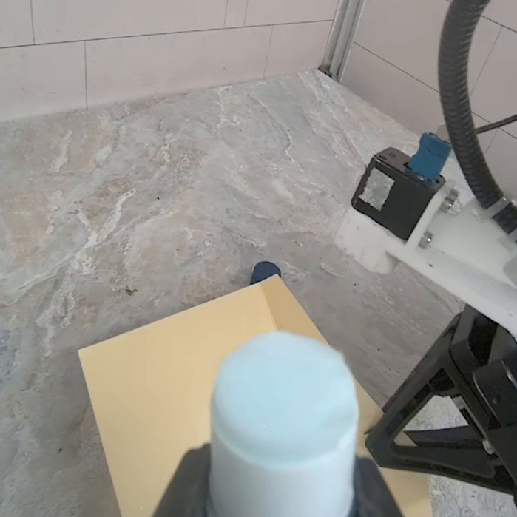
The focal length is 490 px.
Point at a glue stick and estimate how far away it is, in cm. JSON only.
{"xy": [285, 390], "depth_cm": 7.5}
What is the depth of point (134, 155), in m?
0.570
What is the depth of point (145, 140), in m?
0.598
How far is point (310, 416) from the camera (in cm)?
7.3
